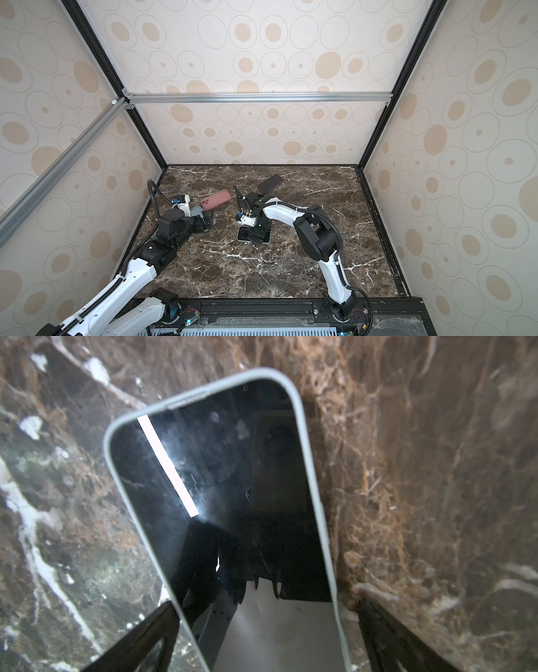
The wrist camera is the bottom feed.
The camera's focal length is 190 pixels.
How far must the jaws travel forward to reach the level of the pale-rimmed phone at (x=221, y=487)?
0.6 inches
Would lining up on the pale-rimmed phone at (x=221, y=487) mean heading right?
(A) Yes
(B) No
(B)
